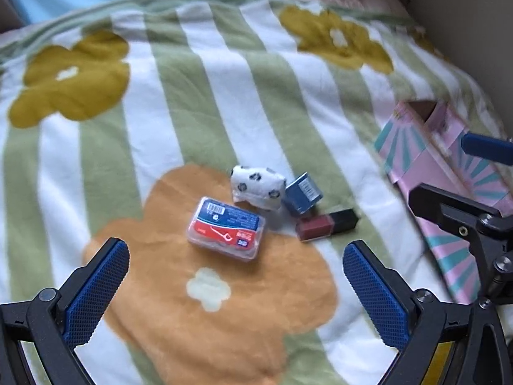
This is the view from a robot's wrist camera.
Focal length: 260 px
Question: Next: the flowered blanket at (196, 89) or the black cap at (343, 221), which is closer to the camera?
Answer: black cap

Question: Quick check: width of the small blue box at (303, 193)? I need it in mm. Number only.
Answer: 46

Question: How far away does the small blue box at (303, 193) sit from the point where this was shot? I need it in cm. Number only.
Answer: 30.3

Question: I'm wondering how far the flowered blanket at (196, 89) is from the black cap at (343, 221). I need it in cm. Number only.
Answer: 28.0

